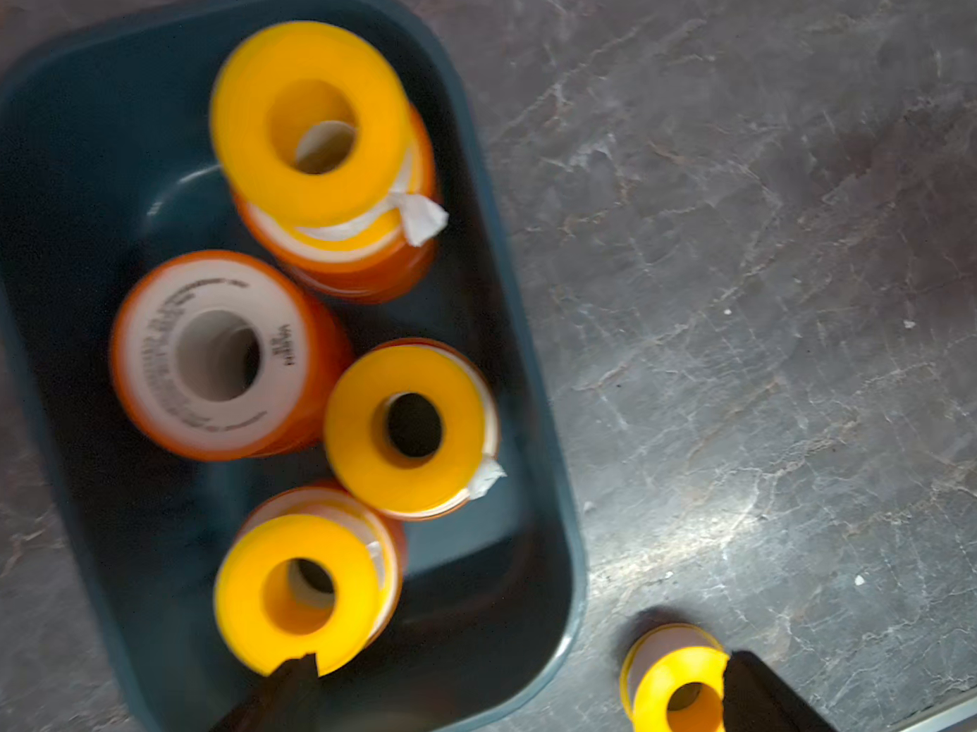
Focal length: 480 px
Suppose the yellow sealing tape roll seen at column 675, row 661 doesn't move. Would the top yellow roll seen at column 304, row 76 have to travel farther from the camera or closer to the camera to reach it? -> farther
Would a person carrying the top yellow roll seen at column 304, row 76 over to the dark teal storage box seen at column 93, row 179 have to move it toward the right or the left side of the photo? -> left
which direction should the gripper slide sideways so it gets closer to the yellow sealing tape roll seen at column 675, row 661? -> right
As seen in the frame, should the yellow sealing tape roll seen at column 675, row 661 be carried up or down to reach the dark teal storage box seen at column 93, row 179? -> up
